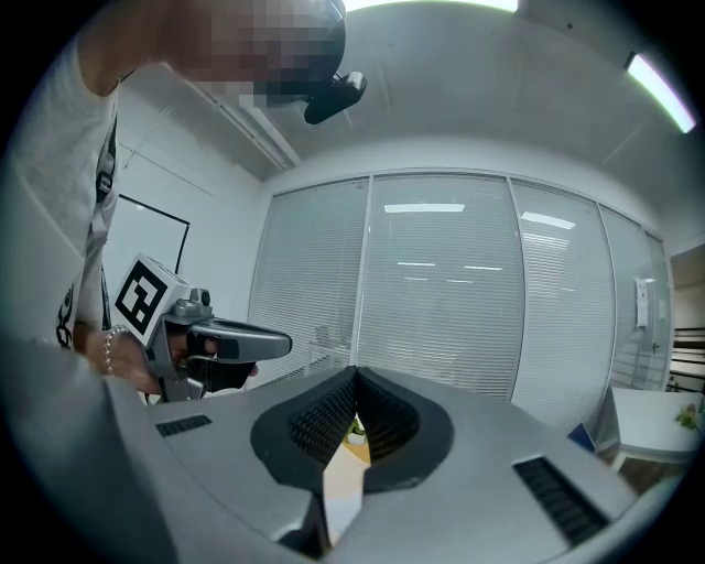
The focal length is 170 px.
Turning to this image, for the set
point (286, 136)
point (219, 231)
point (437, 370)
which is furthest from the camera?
point (286, 136)

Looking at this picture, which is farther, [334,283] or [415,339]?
[334,283]

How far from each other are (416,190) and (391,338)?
1.15 meters

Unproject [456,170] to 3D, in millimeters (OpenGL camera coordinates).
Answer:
(845, 898, -1097)

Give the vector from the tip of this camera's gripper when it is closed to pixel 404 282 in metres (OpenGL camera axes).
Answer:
(0.358, 0.030, -1.010)

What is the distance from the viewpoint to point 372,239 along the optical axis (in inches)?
49.00

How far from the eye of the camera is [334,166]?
152.8 cm

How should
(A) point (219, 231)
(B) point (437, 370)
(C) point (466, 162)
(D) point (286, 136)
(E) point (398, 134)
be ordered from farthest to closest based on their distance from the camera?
(D) point (286, 136), (A) point (219, 231), (E) point (398, 134), (C) point (466, 162), (B) point (437, 370)

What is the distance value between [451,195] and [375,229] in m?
0.66

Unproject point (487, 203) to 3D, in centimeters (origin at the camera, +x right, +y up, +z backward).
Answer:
(101.3, 57.7, -99.7)

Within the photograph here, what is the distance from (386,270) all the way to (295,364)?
109.3 centimetres

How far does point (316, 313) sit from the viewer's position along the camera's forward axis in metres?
1.31

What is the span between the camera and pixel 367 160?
4.598 feet

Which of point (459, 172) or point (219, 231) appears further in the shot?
point (219, 231)

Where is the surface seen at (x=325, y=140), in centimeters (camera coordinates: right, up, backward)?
(-34.7, 170.0, -167.5)

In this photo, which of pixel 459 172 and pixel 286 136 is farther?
pixel 286 136

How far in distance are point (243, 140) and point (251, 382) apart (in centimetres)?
299.2

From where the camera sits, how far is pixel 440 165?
3.766 feet

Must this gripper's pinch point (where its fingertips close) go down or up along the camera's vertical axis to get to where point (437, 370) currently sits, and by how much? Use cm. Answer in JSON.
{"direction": "down", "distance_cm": 55.0}

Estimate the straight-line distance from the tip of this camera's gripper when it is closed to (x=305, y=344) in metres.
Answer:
1.35

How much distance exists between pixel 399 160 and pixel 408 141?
0.28 meters

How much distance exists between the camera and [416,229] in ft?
3.76

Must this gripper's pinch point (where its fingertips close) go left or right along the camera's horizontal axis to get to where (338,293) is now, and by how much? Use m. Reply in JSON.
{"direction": "left", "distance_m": 0.110}

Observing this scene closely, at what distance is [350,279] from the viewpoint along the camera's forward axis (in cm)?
125.5

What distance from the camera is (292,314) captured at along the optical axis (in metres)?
1.40

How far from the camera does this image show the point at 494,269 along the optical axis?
3.056 feet

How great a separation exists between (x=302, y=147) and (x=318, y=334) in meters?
2.29
